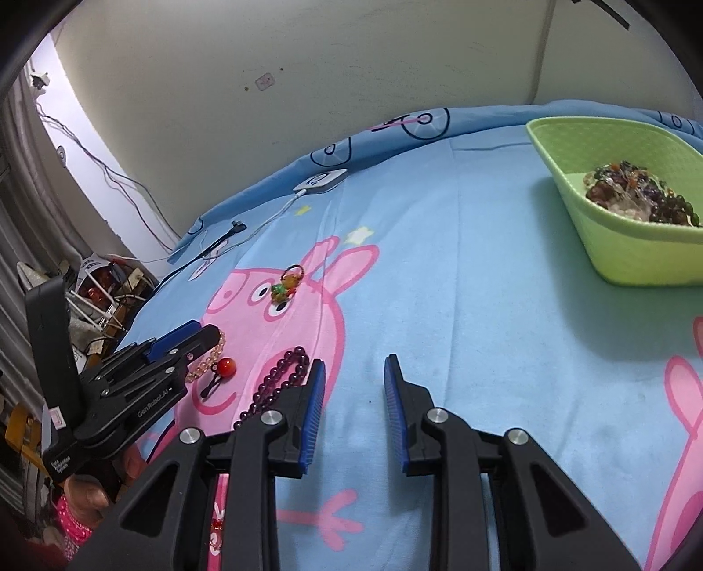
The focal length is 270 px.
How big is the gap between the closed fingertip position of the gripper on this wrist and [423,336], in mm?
41

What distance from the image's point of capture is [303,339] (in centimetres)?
18.1

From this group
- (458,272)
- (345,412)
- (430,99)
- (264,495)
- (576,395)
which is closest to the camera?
(264,495)

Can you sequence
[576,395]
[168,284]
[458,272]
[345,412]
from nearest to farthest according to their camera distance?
1. [576,395]
2. [345,412]
3. [458,272]
4. [168,284]

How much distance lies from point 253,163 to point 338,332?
0.436 meters

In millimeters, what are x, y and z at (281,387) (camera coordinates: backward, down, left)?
(-155, 52, 44)

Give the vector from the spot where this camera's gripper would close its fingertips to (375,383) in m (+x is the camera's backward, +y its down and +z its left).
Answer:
(-0.005, 0.006, -0.010)

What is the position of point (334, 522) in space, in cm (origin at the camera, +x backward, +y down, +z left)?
(-9.1, 9.9, 0.9)

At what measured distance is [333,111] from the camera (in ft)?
1.116

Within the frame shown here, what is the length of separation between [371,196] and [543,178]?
182mm

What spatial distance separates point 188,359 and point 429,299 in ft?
0.558

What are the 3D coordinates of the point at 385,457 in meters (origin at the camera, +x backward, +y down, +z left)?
(-0.105, 0.069, -0.014)

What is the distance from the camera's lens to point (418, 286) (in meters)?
0.165

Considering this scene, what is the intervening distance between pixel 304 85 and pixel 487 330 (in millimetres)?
414

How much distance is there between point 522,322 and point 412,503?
0.321 feet

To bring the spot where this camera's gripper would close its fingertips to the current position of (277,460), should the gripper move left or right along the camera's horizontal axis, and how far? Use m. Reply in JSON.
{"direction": "left", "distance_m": 0.023}

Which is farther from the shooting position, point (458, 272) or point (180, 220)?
point (180, 220)

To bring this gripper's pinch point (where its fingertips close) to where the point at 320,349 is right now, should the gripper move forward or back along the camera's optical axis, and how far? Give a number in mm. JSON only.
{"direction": "forward", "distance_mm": 39}

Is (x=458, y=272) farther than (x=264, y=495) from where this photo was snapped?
Yes

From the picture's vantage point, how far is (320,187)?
1.205ft

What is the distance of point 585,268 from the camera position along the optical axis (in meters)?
0.112

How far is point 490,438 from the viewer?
2.75 inches

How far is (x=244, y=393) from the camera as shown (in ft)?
0.559

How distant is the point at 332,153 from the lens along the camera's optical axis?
0.373m

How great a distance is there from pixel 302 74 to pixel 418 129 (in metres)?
0.199

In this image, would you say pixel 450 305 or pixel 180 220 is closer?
pixel 450 305

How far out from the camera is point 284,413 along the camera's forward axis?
85 millimetres
